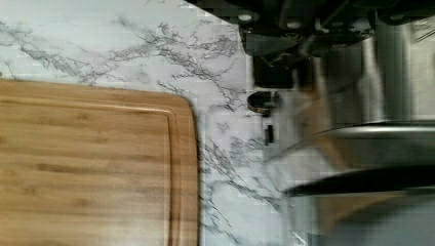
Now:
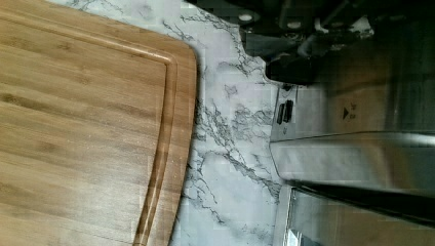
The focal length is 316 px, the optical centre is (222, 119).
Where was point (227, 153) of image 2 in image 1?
[230, 180]
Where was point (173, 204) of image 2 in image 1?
[193, 233]
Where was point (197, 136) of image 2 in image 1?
[202, 170]
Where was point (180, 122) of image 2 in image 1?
[186, 160]
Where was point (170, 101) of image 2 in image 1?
[175, 145]
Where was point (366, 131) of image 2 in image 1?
[322, 133]
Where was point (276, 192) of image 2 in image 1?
[279, 206]
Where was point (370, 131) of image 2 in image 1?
[324, 133]
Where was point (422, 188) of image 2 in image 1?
[365, 164]
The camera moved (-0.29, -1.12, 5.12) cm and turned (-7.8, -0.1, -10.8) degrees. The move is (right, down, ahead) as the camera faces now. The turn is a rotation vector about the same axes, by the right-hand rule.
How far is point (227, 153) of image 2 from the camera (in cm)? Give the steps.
In image 1: (230, 180)
Lens distortion: small
With the camera's turn undone = (230, 180) rotated by (7.8, 0.1, 10.8) degrees = (223, 137)
Disparity in y = 137 - 153 = -16 px
Pixels from centre = 137 - 119 = 18 px
Depth = (focal length · move down - pixels from centre · move ahead) / disparity = (316 · (-1.12) - 18 · 5.12) / (-16) = (-353.92 - 92.16) / (-16) = -446.08 / (-16) = 27.9 cm
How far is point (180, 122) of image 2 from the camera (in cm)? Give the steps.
In image 1: (186, 160)
Lens distortion: small
With the camera's turn undone = (186, 160) rotated by (7.8, 0.1, 10.8) degrees = (184, 110)
Disparity in y = 110 - 122 = -12 px
Pixels from centre = 110 - 119 = -9 px
Depth = (focal length · move down - pixels from centre · move ahead) / disparity = (316 · (-1.12) - (-9) · 5.12) / (-12) = (-353.92 - (-46.08)) / (-12) = -307.84 / (-12) = 25.7 cm
